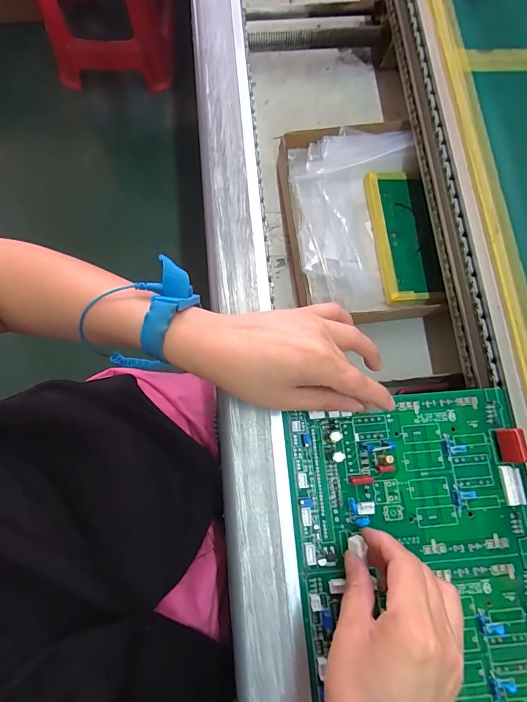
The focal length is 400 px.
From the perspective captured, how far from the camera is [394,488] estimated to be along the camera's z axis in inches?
12.13

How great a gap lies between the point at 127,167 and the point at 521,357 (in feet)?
4.881

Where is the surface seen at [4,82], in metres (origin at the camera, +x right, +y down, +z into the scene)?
(-0.925, -0.955, 1.335)

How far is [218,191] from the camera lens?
0.334 m

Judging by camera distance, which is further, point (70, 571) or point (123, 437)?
point (123, 437)

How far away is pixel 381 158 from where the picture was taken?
44.1cm

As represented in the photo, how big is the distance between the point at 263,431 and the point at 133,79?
1360 millimetres

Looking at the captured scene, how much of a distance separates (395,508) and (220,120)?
0.350m

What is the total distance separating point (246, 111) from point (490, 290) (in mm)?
262

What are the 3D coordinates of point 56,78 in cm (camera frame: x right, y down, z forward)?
(-69.6, -91.3, 127.1)

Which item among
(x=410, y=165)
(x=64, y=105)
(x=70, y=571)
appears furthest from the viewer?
(x=64, y=105)

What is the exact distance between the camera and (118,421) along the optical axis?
37.9 centimetres

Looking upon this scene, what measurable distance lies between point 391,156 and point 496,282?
0.630 feet

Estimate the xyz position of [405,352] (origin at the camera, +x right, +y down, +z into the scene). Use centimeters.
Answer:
(15.1, 0.1, 44.2)

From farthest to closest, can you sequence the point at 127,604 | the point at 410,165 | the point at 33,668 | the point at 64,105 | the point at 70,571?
the point at 64,105 → the point at 410,165 → the point at 127,604 → the point at 70,571 → the point at 33,668

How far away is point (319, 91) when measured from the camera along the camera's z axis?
1.628 feet

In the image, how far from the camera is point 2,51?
128.6 centimetres

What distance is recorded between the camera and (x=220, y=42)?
0.361 meters

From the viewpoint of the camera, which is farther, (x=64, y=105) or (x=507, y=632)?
(x=64, y=105)

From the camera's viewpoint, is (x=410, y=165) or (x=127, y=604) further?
(x=410, y=165)

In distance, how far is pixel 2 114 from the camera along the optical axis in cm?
139.1

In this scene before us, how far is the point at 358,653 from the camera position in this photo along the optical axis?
21.8 cm

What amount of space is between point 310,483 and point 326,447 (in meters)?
0.030
